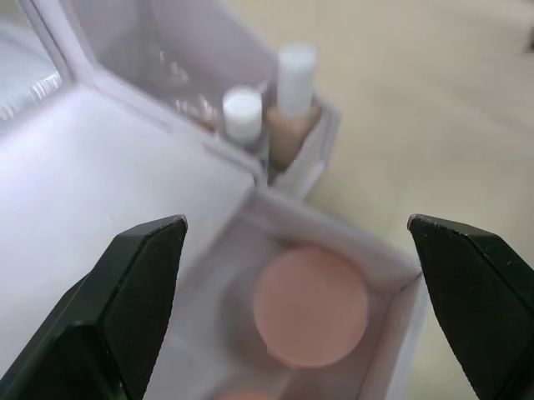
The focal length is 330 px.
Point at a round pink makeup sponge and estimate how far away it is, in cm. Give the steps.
Location: (310, 296)
Edges: (254, 306), (367, 306)
Size in the image = 367 - 254 = 113 px
Actual size: about 5.2 cm
Distance = focal length * actual size / size in the image = 330 * 5.2 / 113 = 15.2 cm
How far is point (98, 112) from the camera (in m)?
0.176
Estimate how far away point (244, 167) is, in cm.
16.1
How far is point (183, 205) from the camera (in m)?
0.148
